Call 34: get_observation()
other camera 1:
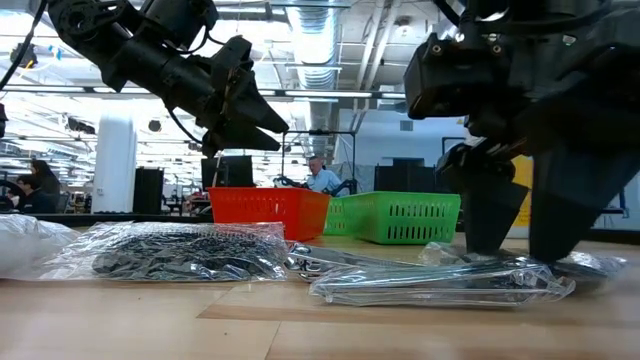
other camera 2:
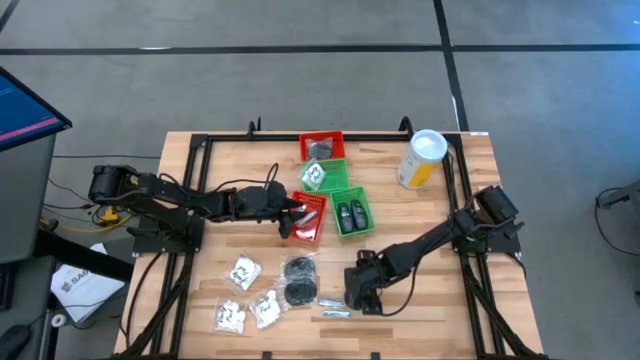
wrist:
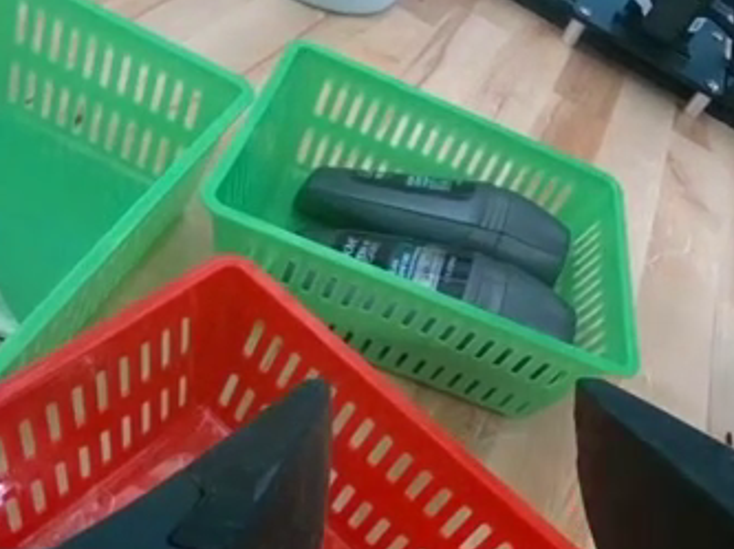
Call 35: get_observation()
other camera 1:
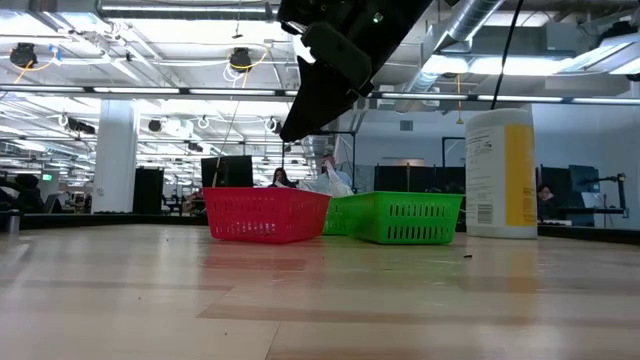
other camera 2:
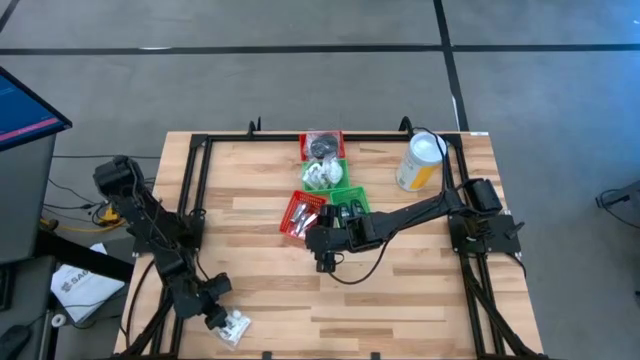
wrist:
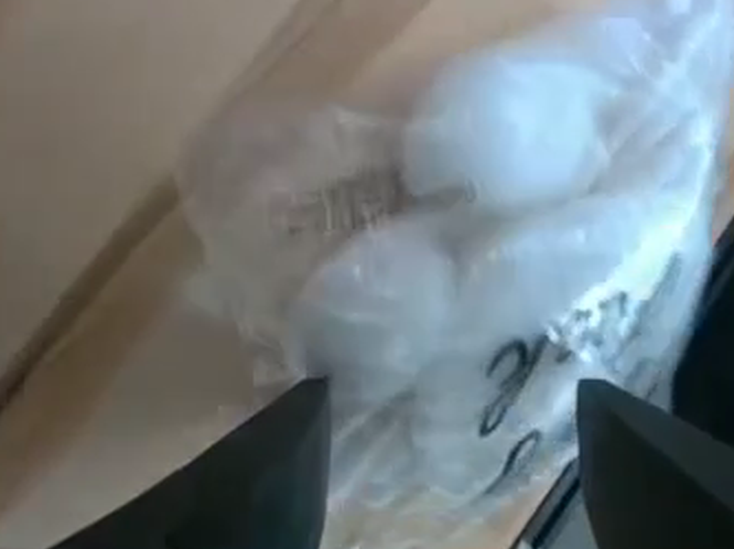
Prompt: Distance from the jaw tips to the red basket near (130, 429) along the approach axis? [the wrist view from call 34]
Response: 8.3 centimeters

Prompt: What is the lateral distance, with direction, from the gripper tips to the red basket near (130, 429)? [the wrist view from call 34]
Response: Left: 8.8 centimeters

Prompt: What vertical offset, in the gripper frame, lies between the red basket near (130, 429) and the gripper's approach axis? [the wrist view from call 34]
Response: Down: 5.6 centimeters

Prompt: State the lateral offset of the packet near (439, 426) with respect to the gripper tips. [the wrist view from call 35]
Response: Left: 0.4 centimeters

